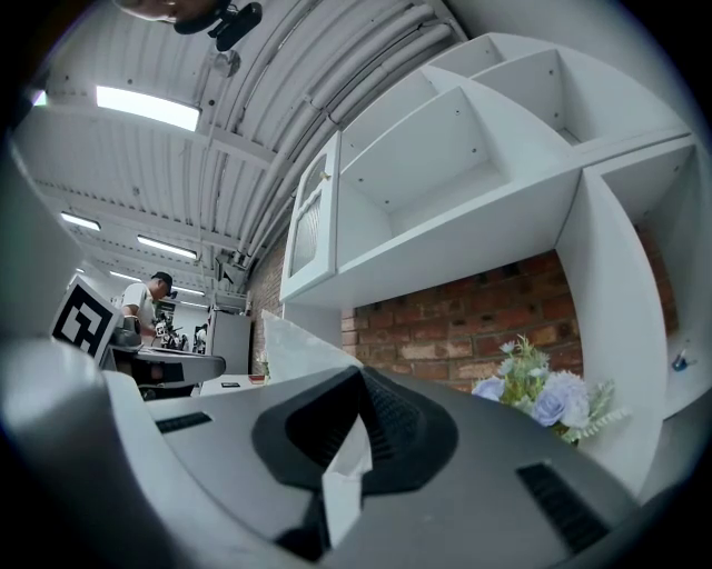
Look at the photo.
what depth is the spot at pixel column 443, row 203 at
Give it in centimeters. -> 43.8 cm
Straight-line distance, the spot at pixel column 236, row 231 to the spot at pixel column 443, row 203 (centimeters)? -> 314.1 cm
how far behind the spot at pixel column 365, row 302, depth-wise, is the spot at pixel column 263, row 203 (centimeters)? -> 102.6 cm
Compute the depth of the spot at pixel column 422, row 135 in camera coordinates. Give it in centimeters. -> 31.4 cm
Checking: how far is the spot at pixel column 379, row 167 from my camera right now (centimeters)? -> 41.0 cm
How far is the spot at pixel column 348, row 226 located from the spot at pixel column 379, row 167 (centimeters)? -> 20.1 cm
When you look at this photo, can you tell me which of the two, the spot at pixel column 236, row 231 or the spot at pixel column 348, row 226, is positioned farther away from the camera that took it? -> The spot at pixel column 236, row 231
